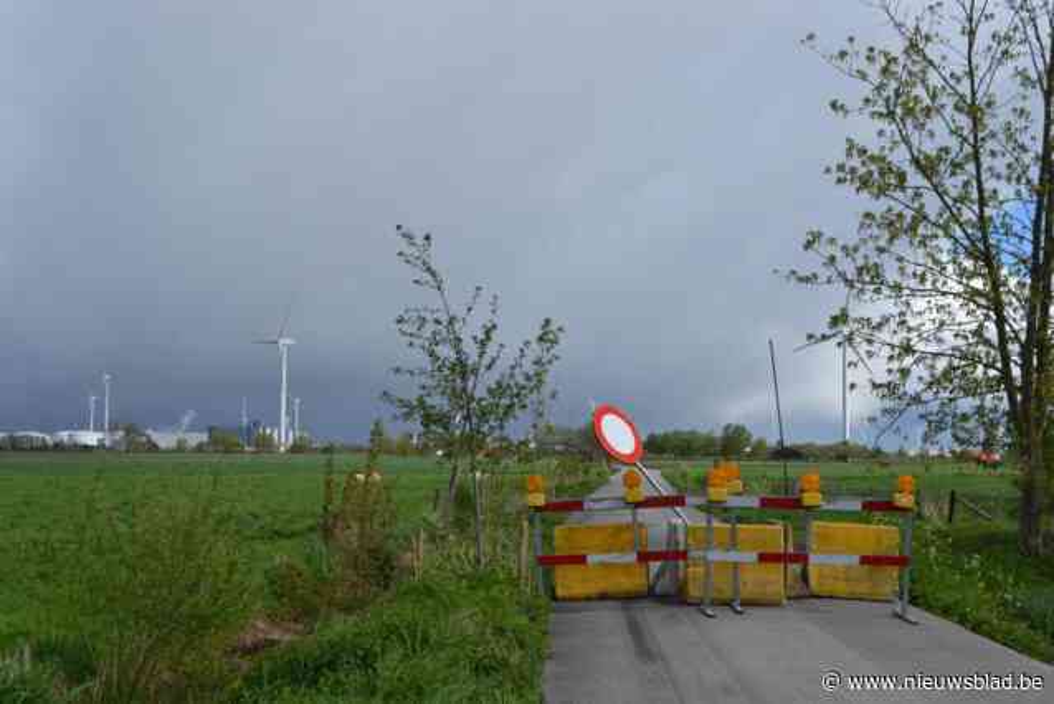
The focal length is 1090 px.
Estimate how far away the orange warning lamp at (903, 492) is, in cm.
1110.9
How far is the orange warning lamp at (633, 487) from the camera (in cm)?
1177.3
